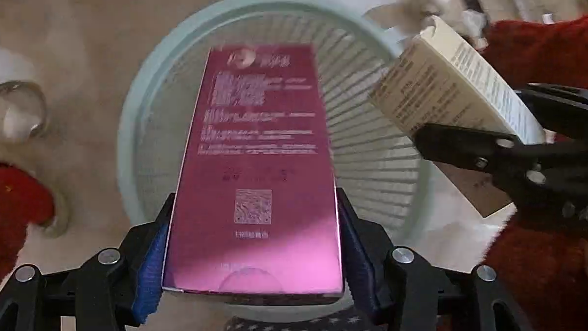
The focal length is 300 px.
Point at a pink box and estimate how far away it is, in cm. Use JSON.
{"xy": [254, 229], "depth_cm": 8.8}
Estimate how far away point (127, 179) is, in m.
0.180
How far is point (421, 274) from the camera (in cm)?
6.2
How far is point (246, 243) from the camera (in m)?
0.085
